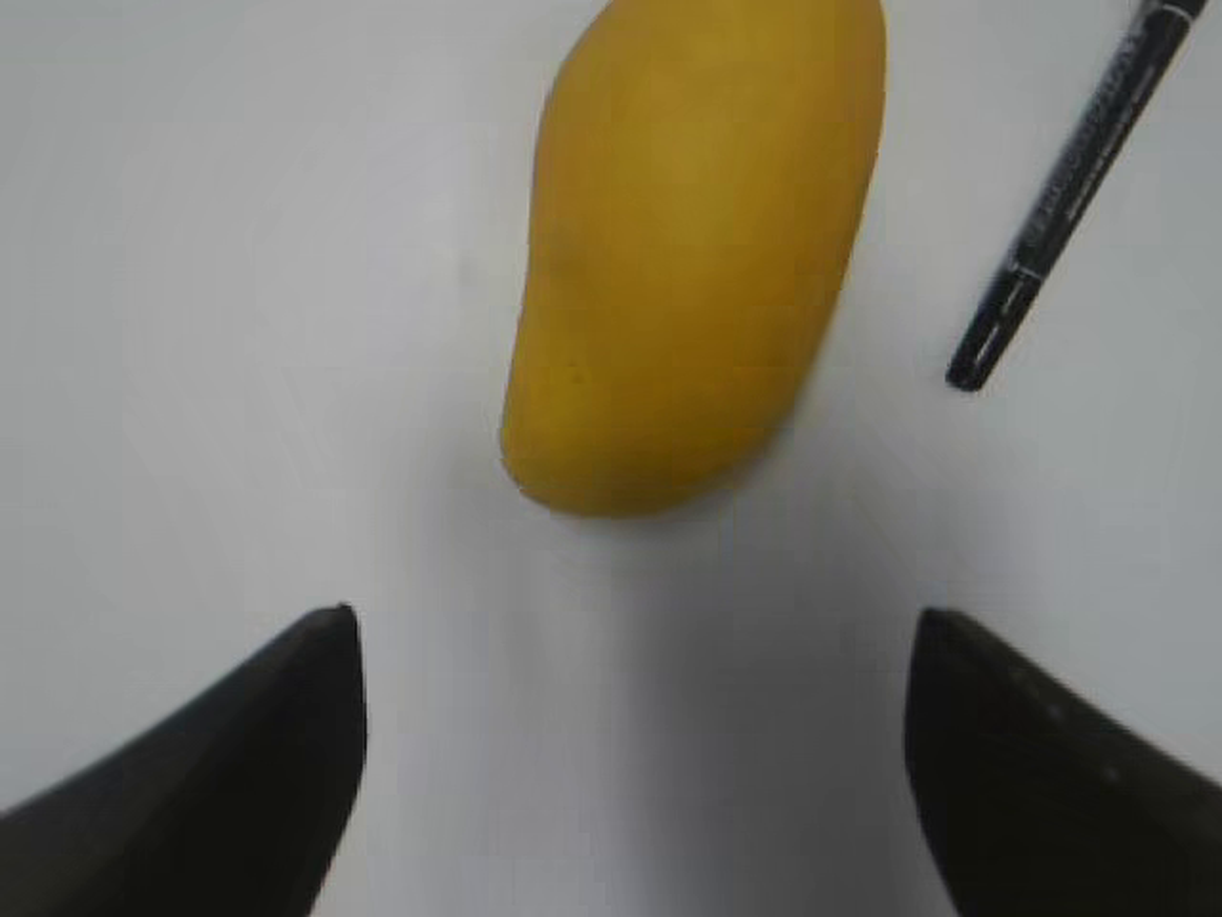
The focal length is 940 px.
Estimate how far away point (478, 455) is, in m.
0.216
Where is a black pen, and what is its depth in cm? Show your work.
Location: (1068, 184)
Endpoints: (1048, 176), (1091, 201)
Span in pixels = sqrt((1091 - 1048)^2 + (201 - 176)^2) = 50 px
Physical span ≈ 1.0 cm
Depth = focal length * physical span / span in pixels = 940 * 1.0 / 50 = 18.8 cm
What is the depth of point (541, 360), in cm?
17.8
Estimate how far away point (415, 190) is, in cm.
21.4
